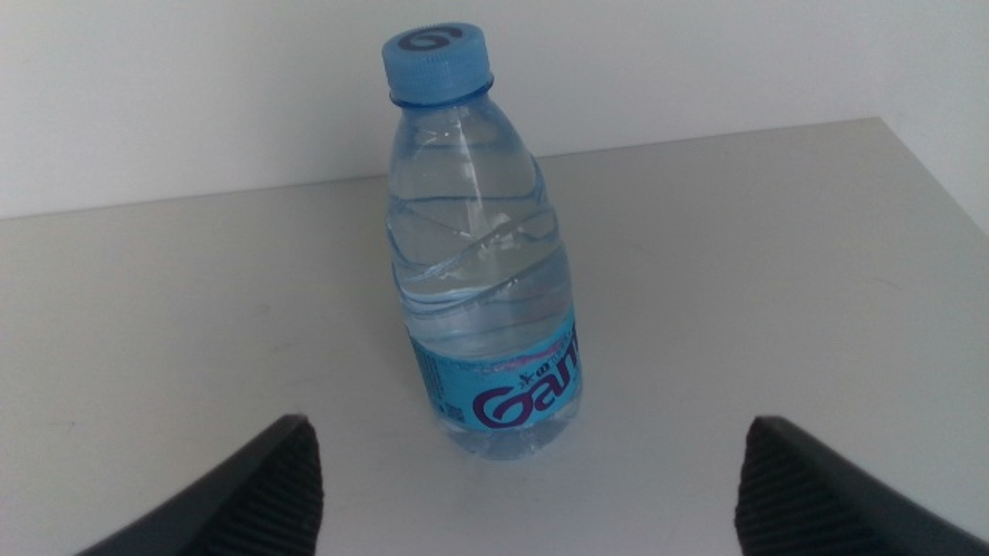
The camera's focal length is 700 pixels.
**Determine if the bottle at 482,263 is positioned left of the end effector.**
yes

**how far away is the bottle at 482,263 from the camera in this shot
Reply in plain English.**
The estimated depth of the bottle at 482,263 from the camera is 24.1 centimetres.

